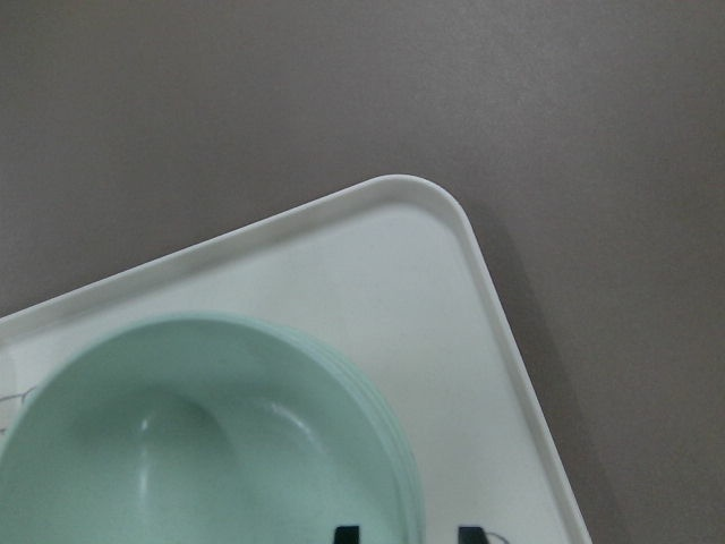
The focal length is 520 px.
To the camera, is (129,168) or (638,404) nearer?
(638,404)

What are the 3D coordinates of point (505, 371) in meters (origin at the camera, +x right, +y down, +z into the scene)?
(0.061, 0.044, 0.226)

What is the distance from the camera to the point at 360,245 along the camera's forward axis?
0.246 m

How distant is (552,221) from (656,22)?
106 millimetres

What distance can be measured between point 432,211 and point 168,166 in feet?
0.458

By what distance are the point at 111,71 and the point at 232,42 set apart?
0.233 feet

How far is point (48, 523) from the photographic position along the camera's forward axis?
19.2 centimetres

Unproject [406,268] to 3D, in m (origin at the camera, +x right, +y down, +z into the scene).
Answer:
(0.019, -0.001, 0.241)

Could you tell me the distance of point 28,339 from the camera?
0.882ft

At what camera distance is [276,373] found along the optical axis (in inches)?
8.36

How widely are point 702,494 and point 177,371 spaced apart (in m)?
0.216

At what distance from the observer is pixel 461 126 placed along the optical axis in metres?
0.249

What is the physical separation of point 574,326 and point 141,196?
0.726ft

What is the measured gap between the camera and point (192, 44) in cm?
28.2

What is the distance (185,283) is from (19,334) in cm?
9.4

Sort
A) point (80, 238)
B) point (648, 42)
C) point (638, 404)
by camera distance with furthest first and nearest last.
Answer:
point (80, 238)
point (648, 42)
point (638, 404)

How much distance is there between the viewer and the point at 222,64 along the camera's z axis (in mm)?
276

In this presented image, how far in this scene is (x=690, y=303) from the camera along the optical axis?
22.0 centimetres

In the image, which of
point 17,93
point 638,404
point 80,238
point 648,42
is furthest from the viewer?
point 17,93

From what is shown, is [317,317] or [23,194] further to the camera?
[23,194]

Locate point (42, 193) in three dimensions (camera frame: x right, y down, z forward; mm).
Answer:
(-174, -42, 283)

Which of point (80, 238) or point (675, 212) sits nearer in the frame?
point (675, 212)

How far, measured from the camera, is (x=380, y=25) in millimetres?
264
